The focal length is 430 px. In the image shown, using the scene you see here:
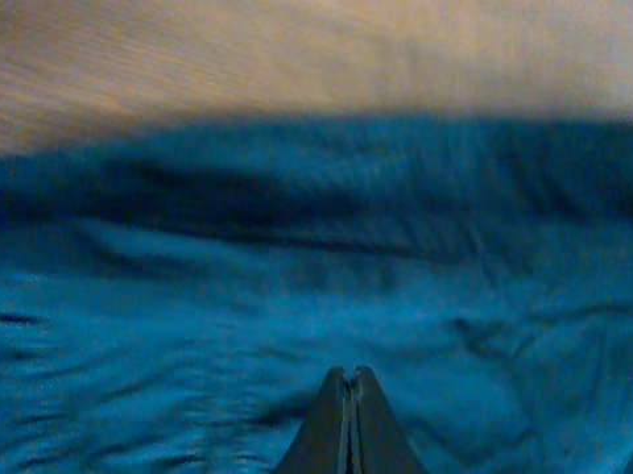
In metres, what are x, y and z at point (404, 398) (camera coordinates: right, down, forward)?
(0.047, 0.086, 0.223)

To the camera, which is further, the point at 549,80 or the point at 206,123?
the point at 549,80

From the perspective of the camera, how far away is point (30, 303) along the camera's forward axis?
0.673ft

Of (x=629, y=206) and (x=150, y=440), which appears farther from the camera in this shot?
(x=629, y=206)

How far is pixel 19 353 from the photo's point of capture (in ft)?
0.673

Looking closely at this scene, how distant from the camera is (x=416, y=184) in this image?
233mm

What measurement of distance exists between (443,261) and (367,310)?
2.00 inches

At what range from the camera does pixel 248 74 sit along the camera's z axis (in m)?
0.223

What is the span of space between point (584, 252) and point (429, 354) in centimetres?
11.4

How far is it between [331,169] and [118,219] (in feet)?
0.353

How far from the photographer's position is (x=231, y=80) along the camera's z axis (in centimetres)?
22.2

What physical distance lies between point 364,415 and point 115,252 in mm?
177

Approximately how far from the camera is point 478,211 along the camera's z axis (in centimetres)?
23.7

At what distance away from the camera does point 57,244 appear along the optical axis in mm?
209

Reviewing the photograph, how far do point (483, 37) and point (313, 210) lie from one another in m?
0.141

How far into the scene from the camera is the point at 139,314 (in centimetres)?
21.1

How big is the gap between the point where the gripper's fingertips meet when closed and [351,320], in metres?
0.129

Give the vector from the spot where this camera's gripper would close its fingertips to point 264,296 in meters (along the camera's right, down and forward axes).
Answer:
(-0.033, -0.004, 0.125)

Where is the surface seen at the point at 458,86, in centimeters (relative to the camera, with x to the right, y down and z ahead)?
(8.1, -8.6, 23.6)

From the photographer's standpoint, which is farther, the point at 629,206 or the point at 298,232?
the point at 629,206

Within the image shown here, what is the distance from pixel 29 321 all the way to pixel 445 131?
0.227 metres

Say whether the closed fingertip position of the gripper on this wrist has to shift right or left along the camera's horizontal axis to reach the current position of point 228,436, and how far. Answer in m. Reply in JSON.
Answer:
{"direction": "left", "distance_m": 0.050}

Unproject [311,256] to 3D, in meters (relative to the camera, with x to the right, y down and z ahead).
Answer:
(-0.002, 0.010, 0.224)

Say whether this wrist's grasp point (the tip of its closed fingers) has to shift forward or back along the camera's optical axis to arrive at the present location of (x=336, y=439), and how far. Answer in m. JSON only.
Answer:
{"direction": "back", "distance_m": 0.031}

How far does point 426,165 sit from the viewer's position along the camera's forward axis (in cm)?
23.4
